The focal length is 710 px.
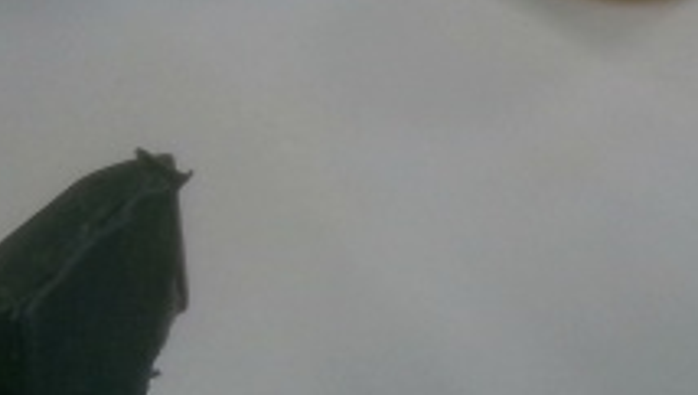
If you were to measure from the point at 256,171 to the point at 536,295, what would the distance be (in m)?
0.098

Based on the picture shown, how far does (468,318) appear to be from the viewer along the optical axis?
192 millimetres

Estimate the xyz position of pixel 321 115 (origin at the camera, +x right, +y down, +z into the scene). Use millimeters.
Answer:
(-9, -29, 253)

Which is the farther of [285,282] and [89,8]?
[89,8]

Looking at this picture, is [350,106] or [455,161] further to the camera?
[350,106]

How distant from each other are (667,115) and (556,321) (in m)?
0.104

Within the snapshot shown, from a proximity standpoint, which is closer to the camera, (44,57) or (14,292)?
(14,292)

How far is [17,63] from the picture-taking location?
279 millimetres

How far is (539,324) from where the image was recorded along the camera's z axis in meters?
0.189

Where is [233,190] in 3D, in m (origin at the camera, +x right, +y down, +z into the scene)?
(-0.036, -0.002, 0.228)

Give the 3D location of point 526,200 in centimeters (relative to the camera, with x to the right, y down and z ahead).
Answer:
(5.7, 0.1, 22.1)

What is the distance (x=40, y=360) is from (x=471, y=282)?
0.148m

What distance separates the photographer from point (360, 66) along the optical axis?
0.274 m

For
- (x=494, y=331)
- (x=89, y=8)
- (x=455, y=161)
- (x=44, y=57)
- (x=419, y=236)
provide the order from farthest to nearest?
(x=89, y=8)
(x=44, y=57)
(x=455, y=161)
(x=419, y=236)
(x=494, y=331)

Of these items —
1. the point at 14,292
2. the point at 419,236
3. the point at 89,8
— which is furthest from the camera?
the point at 89,8

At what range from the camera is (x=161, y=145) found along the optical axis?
24.4 centimetres

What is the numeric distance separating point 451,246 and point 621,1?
0.166 m

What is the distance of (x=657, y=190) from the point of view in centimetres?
22.2

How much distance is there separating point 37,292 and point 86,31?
25.5 centimetres

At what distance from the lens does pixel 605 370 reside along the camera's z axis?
17.9 cm

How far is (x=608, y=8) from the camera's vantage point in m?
0.300

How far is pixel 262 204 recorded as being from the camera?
22.4cm

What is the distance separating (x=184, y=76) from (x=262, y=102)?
0.035 metres
